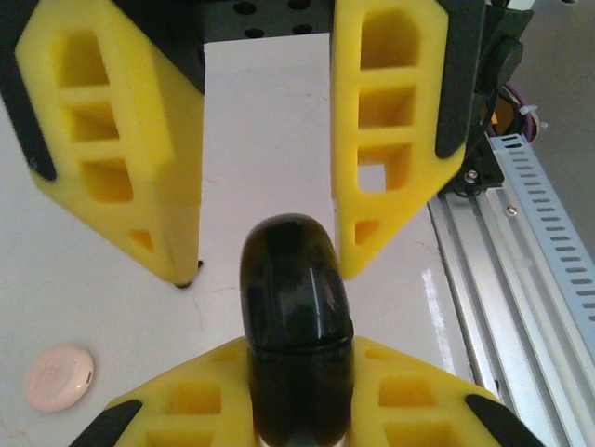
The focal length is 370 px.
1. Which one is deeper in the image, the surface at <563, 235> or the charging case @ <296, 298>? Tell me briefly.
The surface at <563, 235> is further away.
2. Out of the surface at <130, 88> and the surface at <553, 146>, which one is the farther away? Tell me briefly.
My answer is the surface at <553, 146>.
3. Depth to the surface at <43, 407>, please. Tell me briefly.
Maybe 27.2 centimetres.
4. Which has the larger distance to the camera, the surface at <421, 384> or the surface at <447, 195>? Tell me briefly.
The farther one is the surface at <447, 195>.
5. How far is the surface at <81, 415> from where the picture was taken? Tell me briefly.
About 28.0 centimetres.
